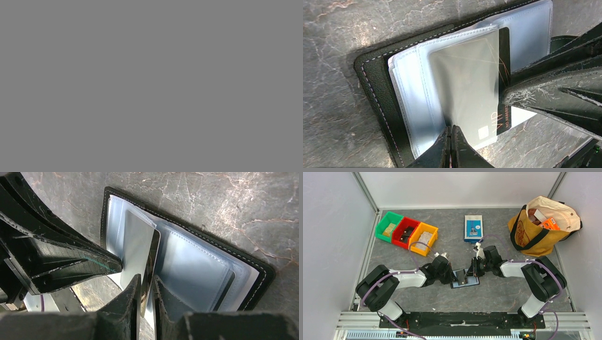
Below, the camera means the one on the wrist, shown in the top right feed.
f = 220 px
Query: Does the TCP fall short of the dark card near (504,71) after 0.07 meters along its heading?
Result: No.
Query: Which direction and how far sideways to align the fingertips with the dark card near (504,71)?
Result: 39 millimeters right, more or less.
